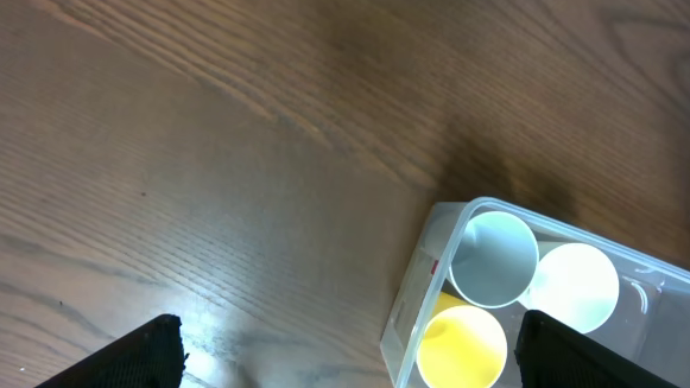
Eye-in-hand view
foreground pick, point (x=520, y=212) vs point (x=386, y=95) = point (x=520, y=212)
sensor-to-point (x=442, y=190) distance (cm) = 39.1
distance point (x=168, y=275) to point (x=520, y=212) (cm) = 31.2
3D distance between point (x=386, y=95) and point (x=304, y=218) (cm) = 14.4
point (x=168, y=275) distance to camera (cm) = 35.5
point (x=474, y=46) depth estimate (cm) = 38.7
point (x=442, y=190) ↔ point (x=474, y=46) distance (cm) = 14.8
